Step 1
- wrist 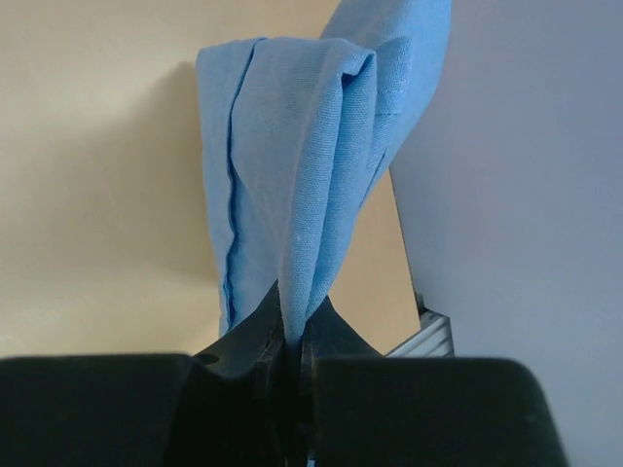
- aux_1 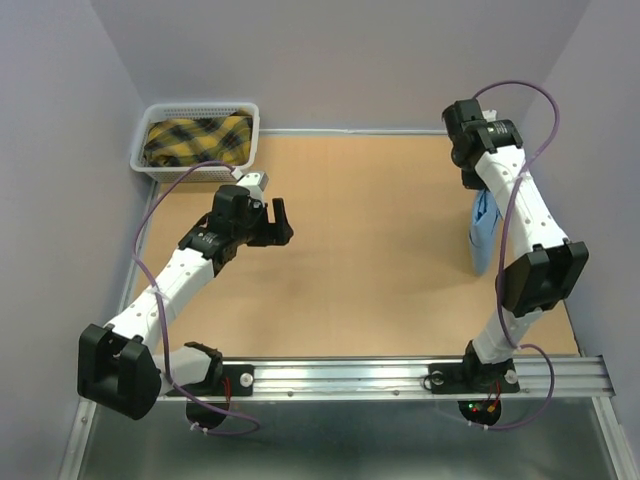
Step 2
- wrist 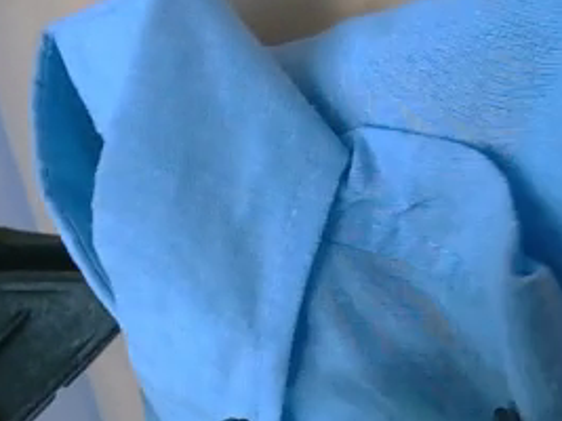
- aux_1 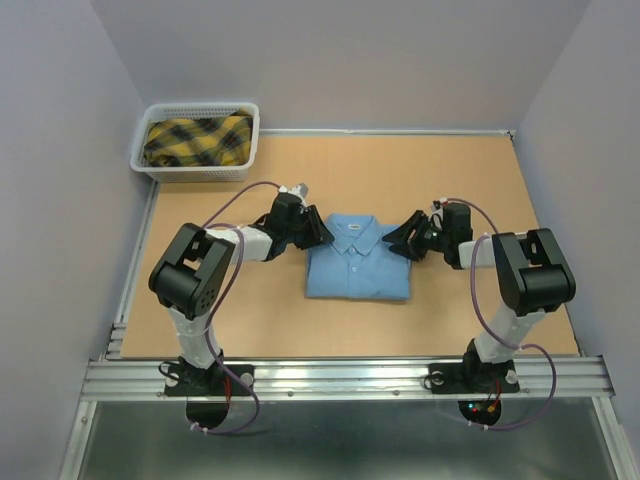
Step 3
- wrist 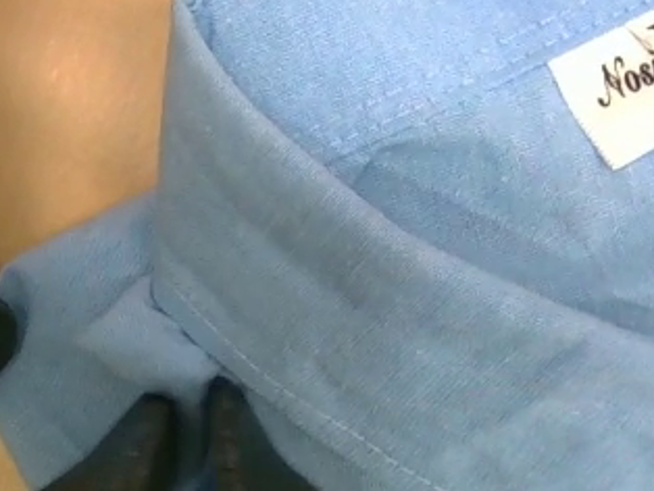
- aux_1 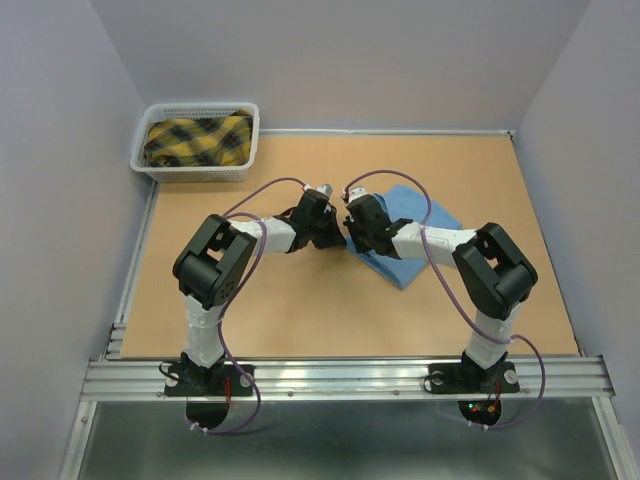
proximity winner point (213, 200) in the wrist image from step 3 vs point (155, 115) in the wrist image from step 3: point (213, 200) in the wrist image from step 3
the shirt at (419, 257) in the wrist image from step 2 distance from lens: 14.0 centimeters
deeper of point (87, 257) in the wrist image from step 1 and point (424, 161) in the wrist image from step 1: point (424, 161) in the wrist image from step 1
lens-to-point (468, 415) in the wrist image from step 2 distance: 13.6 centimeters
